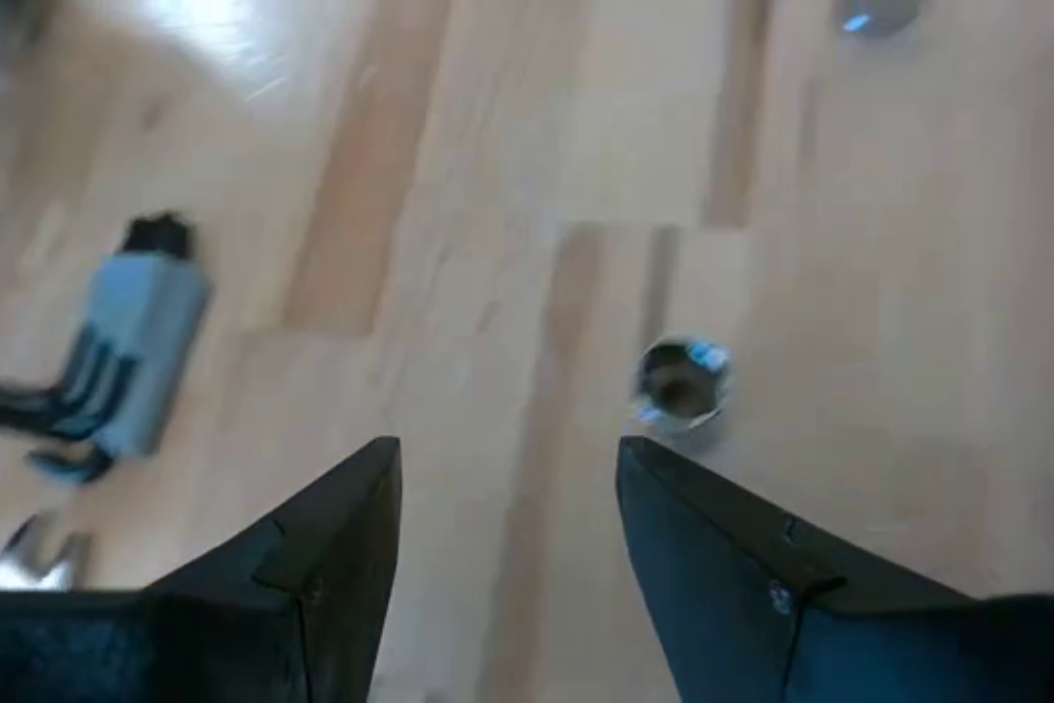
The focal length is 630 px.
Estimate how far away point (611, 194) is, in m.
0.15
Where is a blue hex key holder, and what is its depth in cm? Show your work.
Pixel: (102, 407)
Opposite edges: (29, 460), (202, 271)
Span in pixels = √((202 − 29)² + (460 − 271)²) = 256 px
Real span ≈ 7.8 cm
Depth = focal length × real span ÷ span in pixels = 630 × 7.8 ÷ 256 = 19.2 cm
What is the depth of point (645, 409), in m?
0.13
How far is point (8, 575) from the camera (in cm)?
18.0
